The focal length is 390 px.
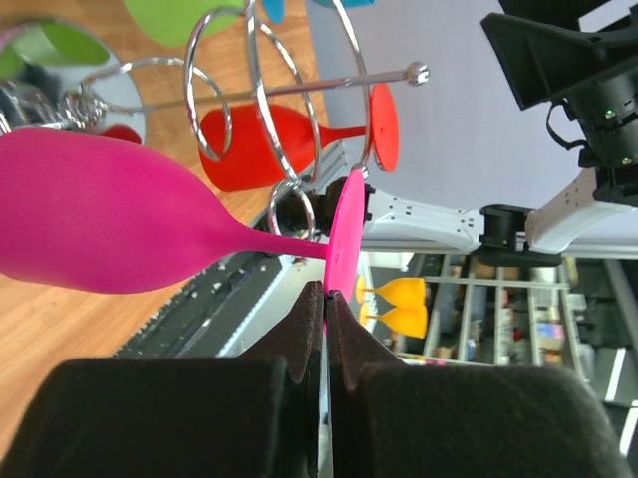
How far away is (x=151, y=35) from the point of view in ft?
1.077

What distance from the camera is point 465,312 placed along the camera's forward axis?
13.348 feet

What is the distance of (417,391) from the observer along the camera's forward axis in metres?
0.033

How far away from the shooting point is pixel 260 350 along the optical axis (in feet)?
0.273

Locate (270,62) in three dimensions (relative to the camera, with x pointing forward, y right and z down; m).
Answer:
(0.645, -0.091, -0.301)

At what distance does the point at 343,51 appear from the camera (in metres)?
0.834

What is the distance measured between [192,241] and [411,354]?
4.133 metres

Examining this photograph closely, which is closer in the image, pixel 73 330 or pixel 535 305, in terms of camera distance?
pixel 73 330

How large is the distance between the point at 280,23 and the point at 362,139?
0.337 meters

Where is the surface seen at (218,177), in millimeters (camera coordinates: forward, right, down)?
(368, -100, -61)

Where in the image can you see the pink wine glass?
[111,224]

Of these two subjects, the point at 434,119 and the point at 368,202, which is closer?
the point at 368,202

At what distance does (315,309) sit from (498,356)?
4.295 meters

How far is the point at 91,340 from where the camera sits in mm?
367

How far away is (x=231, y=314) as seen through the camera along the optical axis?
1.835ft

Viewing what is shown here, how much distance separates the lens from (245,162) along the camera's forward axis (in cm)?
35.2

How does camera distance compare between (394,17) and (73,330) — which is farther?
(394,17)

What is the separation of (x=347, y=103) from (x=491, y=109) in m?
0.311
